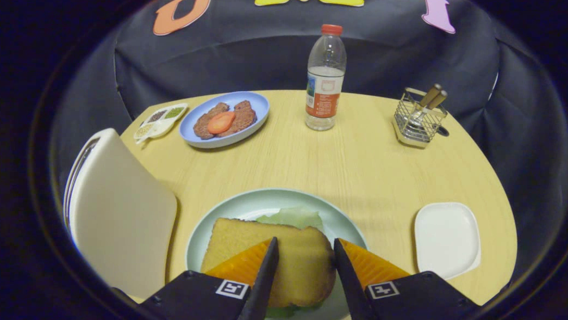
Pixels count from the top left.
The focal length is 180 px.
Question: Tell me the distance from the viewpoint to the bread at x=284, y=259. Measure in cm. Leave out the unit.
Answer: 11.8

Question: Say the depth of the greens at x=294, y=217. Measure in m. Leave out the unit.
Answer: 0.179

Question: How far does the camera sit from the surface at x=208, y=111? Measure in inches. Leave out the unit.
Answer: 15.2

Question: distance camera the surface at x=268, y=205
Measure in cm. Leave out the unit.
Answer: 20.5

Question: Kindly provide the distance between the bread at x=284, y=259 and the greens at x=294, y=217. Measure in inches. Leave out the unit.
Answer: 2.6

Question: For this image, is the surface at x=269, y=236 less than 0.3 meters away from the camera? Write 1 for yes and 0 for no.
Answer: 1

